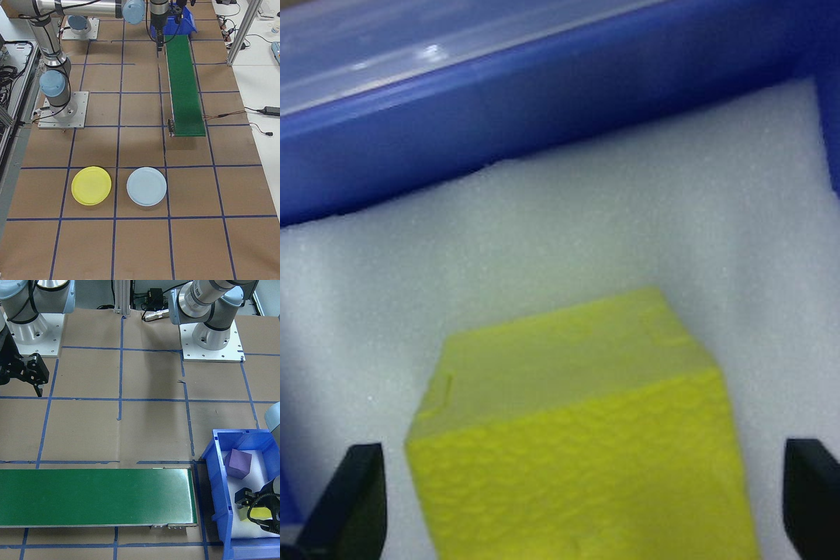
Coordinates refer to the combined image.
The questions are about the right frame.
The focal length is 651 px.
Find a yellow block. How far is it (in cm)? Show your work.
Position in the image: (582, 440)
Edge pixels: (413, 478), (731, 418)
Size in pixels = √((731 − 413)² + (478 − 418)²) = 324 px
True size ≈ 6.8 cm
Distance from the camera = focal length × true size / size in pixels = 651 × 6.8 / 324 = 13.7 cm
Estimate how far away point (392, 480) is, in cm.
19.7
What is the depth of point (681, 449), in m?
0.14
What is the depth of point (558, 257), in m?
0.19
